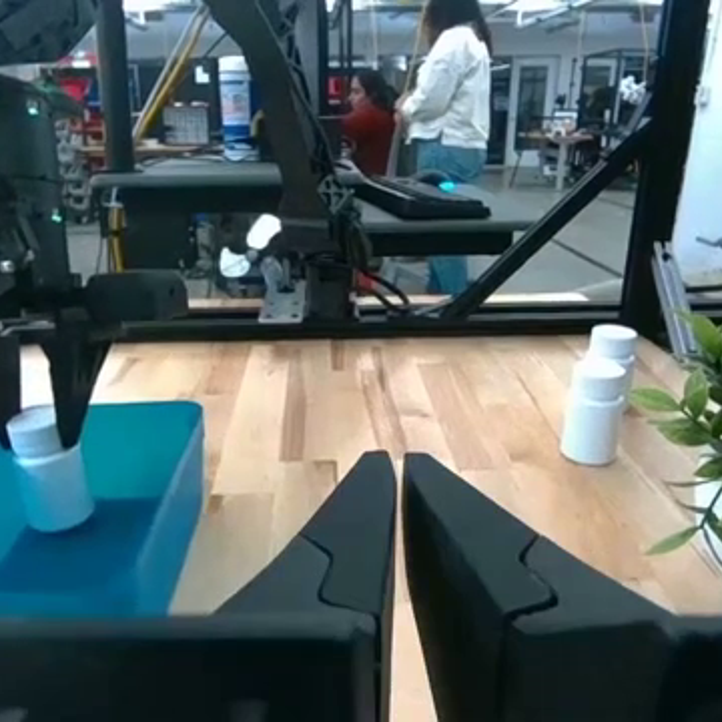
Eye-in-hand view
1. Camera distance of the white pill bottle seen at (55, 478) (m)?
Somewhere near 0.390 m.
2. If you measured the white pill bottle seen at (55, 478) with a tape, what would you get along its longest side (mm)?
It's about 75 mm long.
